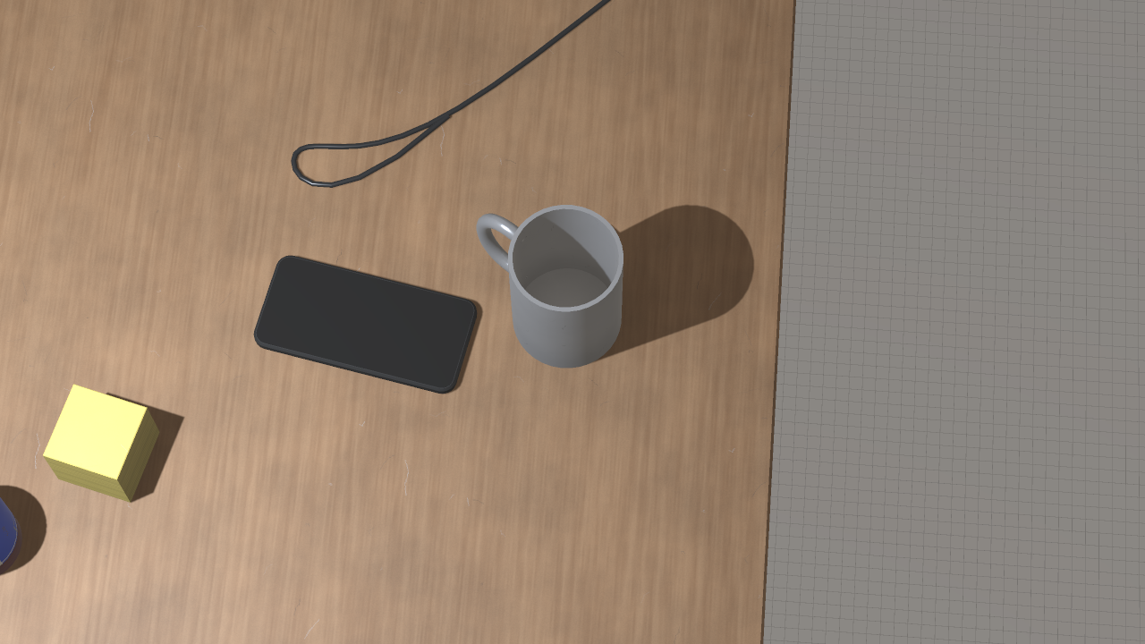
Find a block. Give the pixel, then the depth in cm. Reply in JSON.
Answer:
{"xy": [101, 443], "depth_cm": 163.2}

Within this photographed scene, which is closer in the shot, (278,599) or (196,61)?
(278,599)

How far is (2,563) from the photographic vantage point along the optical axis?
1642 mm

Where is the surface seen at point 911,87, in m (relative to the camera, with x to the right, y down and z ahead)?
(0.343, -0.238, 2.526)

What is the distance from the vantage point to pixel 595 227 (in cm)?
164.4

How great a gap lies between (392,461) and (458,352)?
8.7cm

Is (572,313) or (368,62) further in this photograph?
(368,62)

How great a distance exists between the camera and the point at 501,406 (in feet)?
5.560

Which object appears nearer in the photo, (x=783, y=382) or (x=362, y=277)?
(x=362, y=277)

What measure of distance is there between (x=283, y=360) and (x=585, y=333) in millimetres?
216

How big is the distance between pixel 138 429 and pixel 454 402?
8.42 inches

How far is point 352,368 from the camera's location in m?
1.698

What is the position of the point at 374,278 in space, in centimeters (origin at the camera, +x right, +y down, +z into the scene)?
(-13.7, -3.0, 172.0)

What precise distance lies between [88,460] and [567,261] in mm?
350

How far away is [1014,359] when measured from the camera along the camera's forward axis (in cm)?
242.0

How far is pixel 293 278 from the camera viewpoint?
1720 millimetres

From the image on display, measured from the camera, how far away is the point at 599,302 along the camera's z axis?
161.0 centimetres

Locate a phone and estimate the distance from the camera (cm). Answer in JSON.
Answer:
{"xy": [366, 324], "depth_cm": 170.8}

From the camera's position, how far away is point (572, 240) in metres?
1.679
